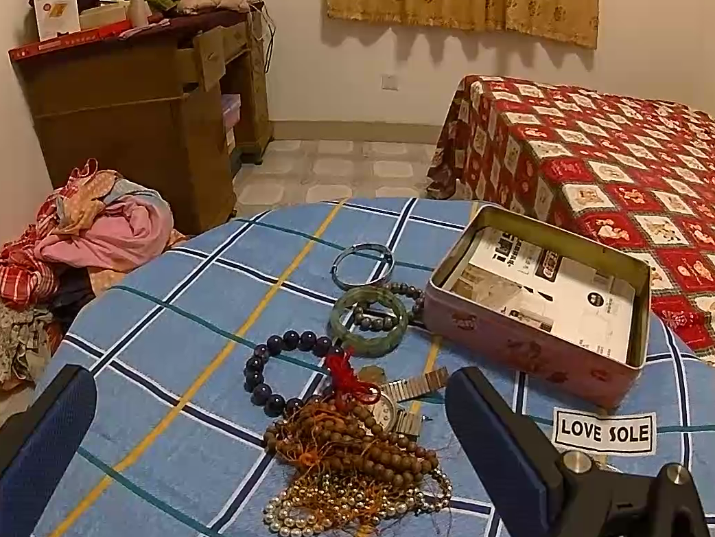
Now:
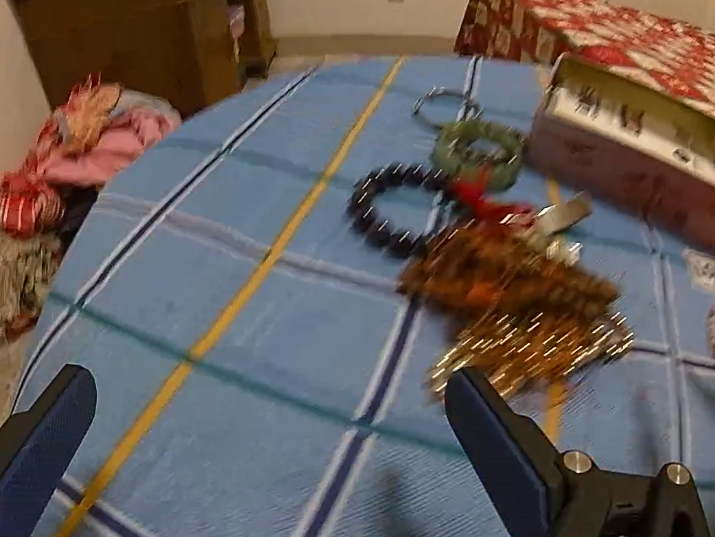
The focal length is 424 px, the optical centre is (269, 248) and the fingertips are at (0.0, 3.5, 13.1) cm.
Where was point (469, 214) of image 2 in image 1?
[331, 385]
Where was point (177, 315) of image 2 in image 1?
[108, 441]
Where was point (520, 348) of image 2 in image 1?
[332, 499]
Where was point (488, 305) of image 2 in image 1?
[310, 467]
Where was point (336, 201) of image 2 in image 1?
[240, 359]
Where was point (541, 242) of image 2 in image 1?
[384, 413]
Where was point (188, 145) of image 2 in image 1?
[141, 293]
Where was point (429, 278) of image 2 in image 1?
[284, 437]
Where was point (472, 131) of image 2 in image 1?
[371, 296]
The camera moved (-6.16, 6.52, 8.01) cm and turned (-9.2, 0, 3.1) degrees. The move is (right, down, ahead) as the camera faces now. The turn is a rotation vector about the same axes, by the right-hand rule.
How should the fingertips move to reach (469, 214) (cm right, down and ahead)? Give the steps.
Same point in image 1: (331, 385)
Lens distortion: too large to triangulate
Depth ≈ 22.7 cm
Right of the camera ≈ 11.7 cm
Down from the camera ≈ -2.0 cm
Offset = (right, down, depth) - fingertips = (11.7, -2.0, 22.7) - (0.0, 3.5, 13.1) = (11.7, -5.5, 9.6) cm
Would closing now pinch that exact spot? no
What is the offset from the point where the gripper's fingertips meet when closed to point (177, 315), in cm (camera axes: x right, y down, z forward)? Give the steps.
Same point in image 1: (108, 441)
Lens distortion: too large to triangulate
Depth ≈ 19.6 cm
Right of the camera ≈ -4.4 cm
Down from the camera ≈ 3.2 cm
Offset = (right, down, depth) - fingertips = (-4.4, 3.2, 19.6) - (0.0, 3.5, 13.1) = (-4.4, -0.3, 6.5) cm
Would closing now pinch that exact spot? no
